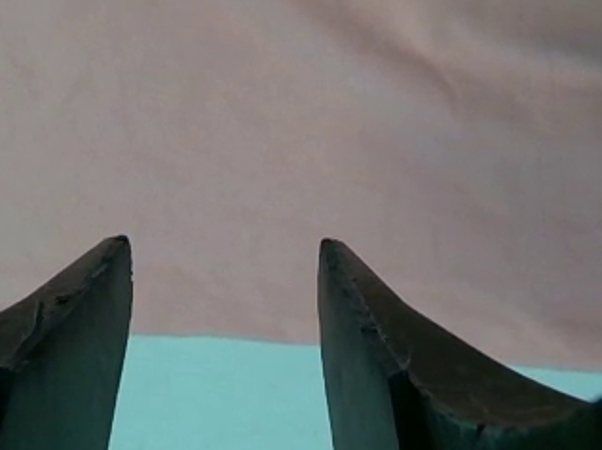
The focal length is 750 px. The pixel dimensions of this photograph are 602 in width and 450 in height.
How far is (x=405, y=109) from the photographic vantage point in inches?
9.66

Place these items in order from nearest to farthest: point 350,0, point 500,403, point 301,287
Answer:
point 500,403, point 350,0, point 301,287

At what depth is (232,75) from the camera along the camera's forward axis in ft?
0.818

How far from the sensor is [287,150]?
260 millimetres

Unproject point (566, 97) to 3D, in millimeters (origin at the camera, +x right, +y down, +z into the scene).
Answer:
(82, -40, 234)

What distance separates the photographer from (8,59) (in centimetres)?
26.0

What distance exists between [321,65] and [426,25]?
3.6 cm

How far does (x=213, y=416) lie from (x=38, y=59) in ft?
0.545

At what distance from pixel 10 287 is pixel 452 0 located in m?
0.213

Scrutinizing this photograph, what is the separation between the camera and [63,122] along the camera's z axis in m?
0.269

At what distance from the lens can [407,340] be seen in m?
0.095

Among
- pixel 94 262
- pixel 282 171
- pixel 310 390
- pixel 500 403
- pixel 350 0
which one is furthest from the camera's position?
pixel 310 390

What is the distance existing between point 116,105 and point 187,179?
37 mm

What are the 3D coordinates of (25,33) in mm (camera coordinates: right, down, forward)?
(-98, -68, 254)

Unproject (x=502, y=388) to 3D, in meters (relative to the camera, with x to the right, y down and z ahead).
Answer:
(0.020, 0.016, 0.078)

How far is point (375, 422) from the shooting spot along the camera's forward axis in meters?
0.082

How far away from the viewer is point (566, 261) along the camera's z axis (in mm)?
261

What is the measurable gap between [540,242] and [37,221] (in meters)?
0.190

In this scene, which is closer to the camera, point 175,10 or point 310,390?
point 175,10

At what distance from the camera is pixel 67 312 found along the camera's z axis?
10.1cm

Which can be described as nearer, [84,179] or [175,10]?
[175,10]

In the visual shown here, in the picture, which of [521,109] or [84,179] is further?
[84,179]

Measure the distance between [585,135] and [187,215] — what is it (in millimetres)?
140
